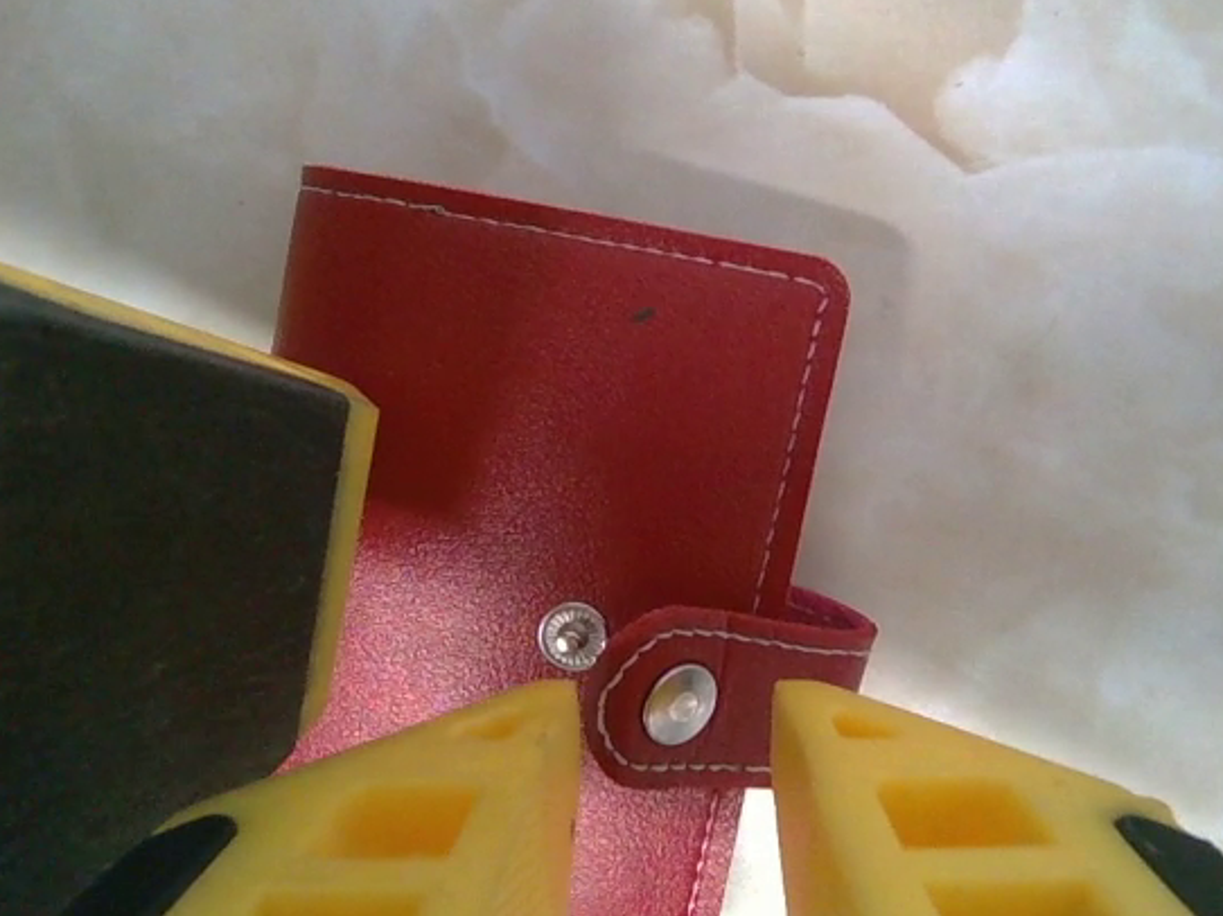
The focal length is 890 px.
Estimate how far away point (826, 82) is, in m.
0.120
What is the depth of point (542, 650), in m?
0.112
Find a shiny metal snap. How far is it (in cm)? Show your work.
Position in the image: (682, 696)
Opposite edges: (657, 743), (703, 668)
Size in the image = √((703 - 657)² + (743 - 668)²) = 88 px
Physical size ≈ 1.0 cm
Depth = focal length × physical size / size in the image = 890 × 1.0 / 88 = 10.1 cm
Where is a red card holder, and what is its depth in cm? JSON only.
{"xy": [596, 389], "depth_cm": 10.9}
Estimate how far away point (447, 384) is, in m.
0.111
